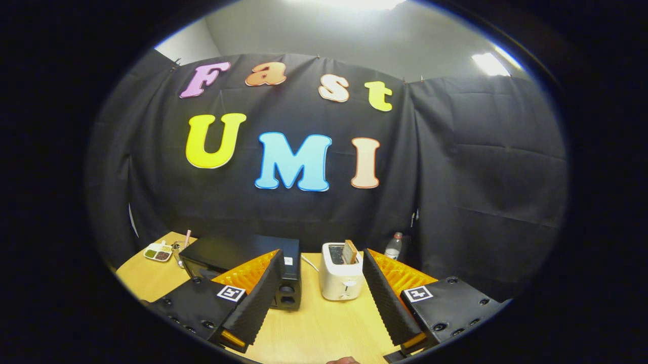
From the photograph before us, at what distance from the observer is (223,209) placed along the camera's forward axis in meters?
0.604

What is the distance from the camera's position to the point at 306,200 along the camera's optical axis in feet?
2.279

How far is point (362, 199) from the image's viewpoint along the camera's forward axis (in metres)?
0.764

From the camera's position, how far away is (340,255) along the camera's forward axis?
44.4 cm

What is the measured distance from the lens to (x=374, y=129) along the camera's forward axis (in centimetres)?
74.6

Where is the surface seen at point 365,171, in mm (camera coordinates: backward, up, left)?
(-753, 71, -172)

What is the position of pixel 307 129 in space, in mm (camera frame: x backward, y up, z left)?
(-665, 274, 91)

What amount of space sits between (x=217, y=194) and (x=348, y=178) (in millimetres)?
598

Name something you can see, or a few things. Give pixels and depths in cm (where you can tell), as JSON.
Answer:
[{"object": "bottle", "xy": [393, 246], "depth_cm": 57.4}, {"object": "black toaster oven", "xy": [238, 255]}, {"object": "white toaster", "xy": [340, 280], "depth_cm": 34.5}, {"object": "small divided dish", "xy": [158, 252]}]

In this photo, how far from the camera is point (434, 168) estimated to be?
2.218 ft

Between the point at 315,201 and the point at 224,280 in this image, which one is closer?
the point at 224,280

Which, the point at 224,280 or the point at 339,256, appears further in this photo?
the point at 339,256

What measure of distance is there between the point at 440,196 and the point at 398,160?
0.302 m

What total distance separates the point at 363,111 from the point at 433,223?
2.340 ft

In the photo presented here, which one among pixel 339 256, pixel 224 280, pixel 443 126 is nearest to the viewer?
pixel 224 280

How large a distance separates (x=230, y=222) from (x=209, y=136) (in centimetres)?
45.6

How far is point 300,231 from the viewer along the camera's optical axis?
2.296ft

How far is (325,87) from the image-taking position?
0.664m
